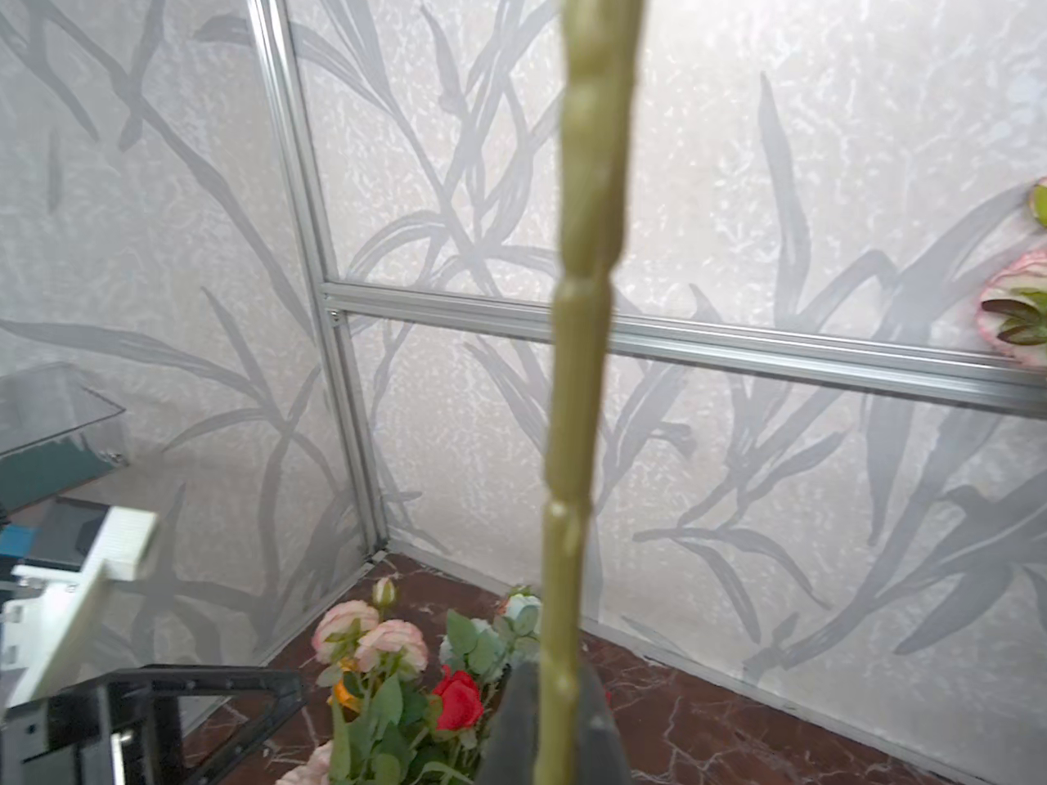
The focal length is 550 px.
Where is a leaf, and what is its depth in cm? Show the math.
Pixel: (977, 590)
Opposite edges: (916, 651), (1003, 563)
Span in the image = √((1003 − 916)² + (651 − 563)²) = 124 px
True span ≈ 11.8 cm
Depth = focal length × true span / span in the image = 550 × 11.8 / 124 = 52.3 cm
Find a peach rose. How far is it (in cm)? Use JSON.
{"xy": [350, 618], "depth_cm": 64.8}
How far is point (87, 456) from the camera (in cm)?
50.0
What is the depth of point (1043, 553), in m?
0.460
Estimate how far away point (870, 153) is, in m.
0.426
